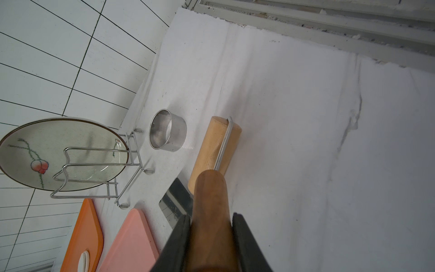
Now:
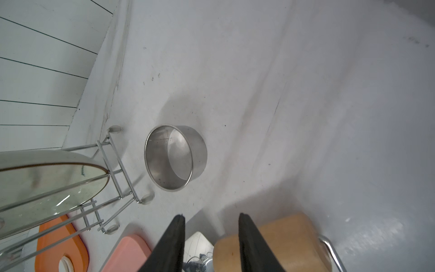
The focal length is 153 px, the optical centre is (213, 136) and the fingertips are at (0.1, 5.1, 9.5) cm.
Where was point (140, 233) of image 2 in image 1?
[143, 206]
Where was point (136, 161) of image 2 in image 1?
[147, 149]
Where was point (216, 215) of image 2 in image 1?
[189, 170]
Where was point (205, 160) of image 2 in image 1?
[185, 133]
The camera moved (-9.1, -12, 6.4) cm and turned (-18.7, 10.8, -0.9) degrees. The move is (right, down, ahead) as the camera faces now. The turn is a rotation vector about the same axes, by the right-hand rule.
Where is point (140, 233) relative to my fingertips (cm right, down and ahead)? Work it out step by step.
In image 1: (143, 206)
Lens distortion: small
Corrected for the turn = (143, 206) rotated by (18.7, -10.8, 0.9) degrees = (112, 155)
Shift in y = 155 - 233 = -78 px
Pixels from centre = 155 - 136 = 19 px
Depth = (focal length * move down - pixels from centre * move ahead) / shift = (153 * (-12) - 19 * 6.4) / (-78) = (-1836 - 121.6) / (-78) = -1957.6 / (-78) = 25.1 cm
Right of the camera ~ -11.9 cm
Down from the camera ~ 14.9 cm
From the fingertips = (right, down, depth) - fingertips = (-11.9, 14.9, 25.1) - (0.1, 5.1, 9.5) = (-12.0, 9.8, 15.6) cm
Between the fingers? no
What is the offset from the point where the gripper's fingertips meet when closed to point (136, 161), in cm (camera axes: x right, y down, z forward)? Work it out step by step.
In image 1: (147, 149)
Lens distortion: small
Corrected for the turn = (147, 149) rotated by (18.7, -10.8, 0.9) degrees = (107, 95)
Shift in y = 95 - 161 = -66 px
Pixels from centre = 95 - 136 = -41 px
Depth = (focal length * move down - pixels from centre * move ahead) / shift = (153 * (-12) - (-41) * 6.4) / (-66) = (-1836 - (-262.4)) / (-66) = -1573.6 / (-66) = 23.8 cm
Right of the camera ~ -11.9 cm
Down from the camera ~ 3.5 cm
From the fingertips = (right, down, depth) - fingertips = (-11.9, 3.5, 23.8) - (0.1, 5.1, 9.5) = (-12.0, -1.6, 14.3) cm
Between the fingers? no
